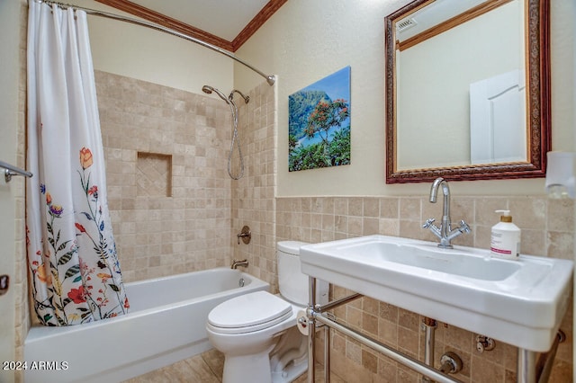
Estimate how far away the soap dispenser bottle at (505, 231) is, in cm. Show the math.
Edge pixels: (507, 210), (504, 258)
Real size ≈ 15.4 cm
Size in pixels = √((507 − 504)² + (258 − 210)²) = 48 px
Focal length ≈ 250 px
Distance from the camera = focal length × real size ÷ size in pixels = 250 × 15.4 ÷ 48 = 80.2 cm
